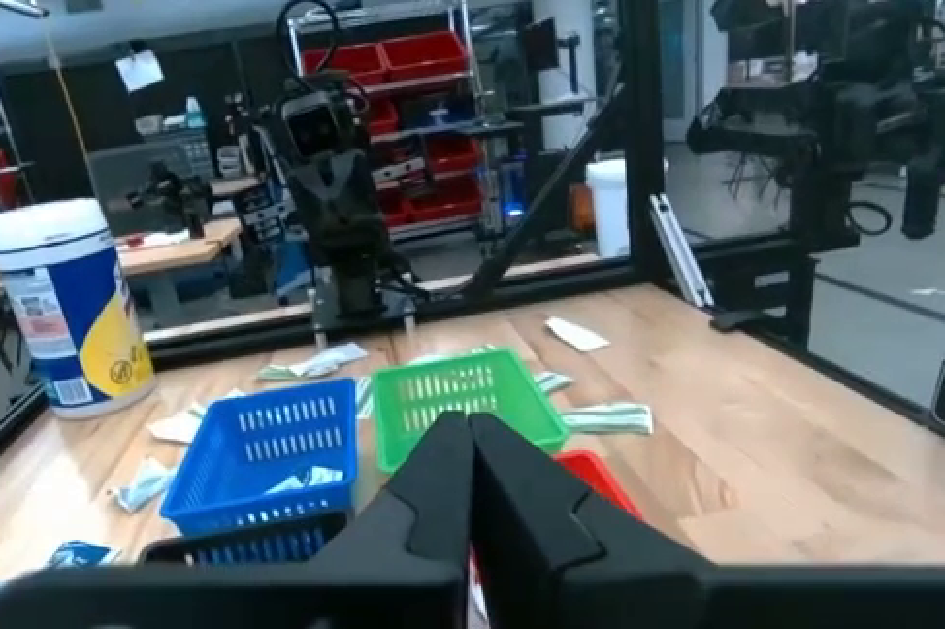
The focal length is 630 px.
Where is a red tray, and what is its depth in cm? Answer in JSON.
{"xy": [429, 55], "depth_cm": 348.9}
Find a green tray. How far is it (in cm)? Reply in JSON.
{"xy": [472, 381], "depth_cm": 49.7}
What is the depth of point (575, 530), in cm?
6.5
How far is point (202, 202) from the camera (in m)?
2.327
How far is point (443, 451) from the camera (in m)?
0.088
